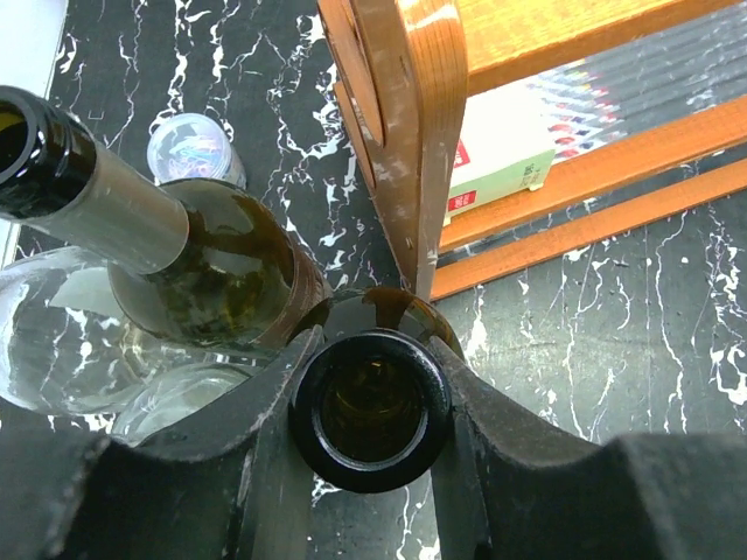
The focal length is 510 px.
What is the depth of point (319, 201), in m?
0.408
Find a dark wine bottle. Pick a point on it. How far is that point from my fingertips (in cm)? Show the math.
Where the fingertips would meet: pixel (371, 345), depth: about 14.9 cm
Dark wine bottle: pixel (369, 403), depth: about 11.8 cm
Ahead = object depth - fingertip depth = 11.8 - 14.9 = -3.1 cm
Right of the fingertips: about 0.0 cm
Down from the fingertips: about 1.0 cm
Distance = sqrt(ahead^2 + right^2 + down^2) = sqrt((-3.1)^2 + 0.0^2 + 1.0^2) = 3.3 cm
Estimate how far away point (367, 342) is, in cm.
11.0
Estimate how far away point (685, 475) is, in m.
0.032
